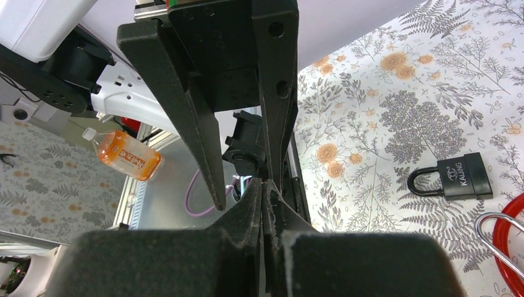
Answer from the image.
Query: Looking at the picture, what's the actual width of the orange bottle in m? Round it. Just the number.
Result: 0.10
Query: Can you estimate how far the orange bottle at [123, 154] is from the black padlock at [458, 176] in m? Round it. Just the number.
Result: 0.72
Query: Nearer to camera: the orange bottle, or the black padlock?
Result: black padlock
